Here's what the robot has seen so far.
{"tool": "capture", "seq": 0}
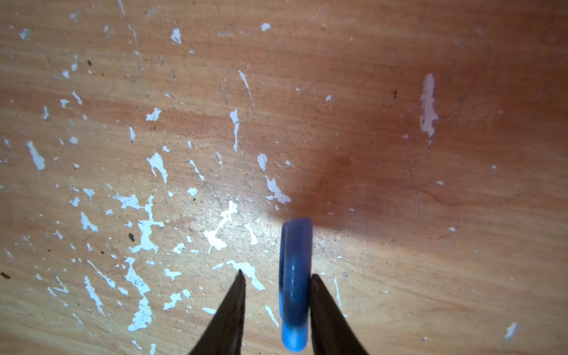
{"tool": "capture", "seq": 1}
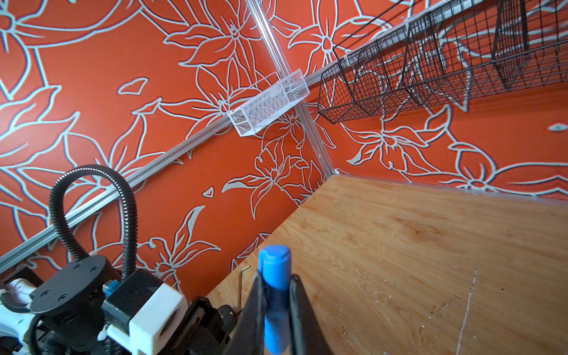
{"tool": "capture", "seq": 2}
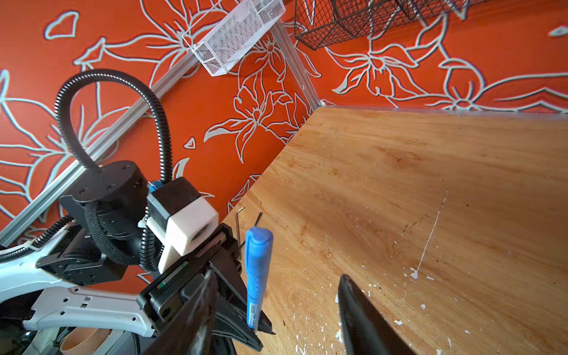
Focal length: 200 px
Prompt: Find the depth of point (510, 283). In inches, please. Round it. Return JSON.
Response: {"result_in": 11}

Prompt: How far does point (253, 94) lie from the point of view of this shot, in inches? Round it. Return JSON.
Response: {"result_in": 29}

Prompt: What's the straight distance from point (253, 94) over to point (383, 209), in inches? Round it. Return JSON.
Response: {"result_in": 22}

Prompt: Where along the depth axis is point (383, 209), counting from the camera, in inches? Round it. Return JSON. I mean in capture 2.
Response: {"result_in": 17}

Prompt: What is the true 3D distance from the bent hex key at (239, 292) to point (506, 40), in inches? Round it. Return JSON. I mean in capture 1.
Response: {"result_in": 31}

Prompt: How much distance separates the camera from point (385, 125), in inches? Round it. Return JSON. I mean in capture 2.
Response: {"result_in": 23}

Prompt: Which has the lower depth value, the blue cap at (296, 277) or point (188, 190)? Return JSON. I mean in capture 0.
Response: {"result": "blue cap at (296, 277)"}

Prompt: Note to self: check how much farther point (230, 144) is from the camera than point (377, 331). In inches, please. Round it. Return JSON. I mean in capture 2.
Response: {"result_in": 27}

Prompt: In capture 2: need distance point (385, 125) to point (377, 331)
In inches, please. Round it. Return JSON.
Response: {"result_in": 24}

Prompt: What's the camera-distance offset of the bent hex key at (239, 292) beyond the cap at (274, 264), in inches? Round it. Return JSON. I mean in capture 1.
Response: {"result_in": 21}

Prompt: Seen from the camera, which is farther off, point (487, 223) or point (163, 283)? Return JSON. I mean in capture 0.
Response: {"result": "point (163, 283)"}

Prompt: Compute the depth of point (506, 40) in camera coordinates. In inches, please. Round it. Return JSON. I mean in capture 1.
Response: {"result_in": 13}

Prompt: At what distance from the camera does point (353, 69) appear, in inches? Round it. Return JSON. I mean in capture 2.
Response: {"result_in": 25}

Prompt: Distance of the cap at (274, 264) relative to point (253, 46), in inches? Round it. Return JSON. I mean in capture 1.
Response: {"result_in": 32}

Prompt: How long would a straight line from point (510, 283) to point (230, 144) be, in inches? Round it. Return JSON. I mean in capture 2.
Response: {"result_in": 29}

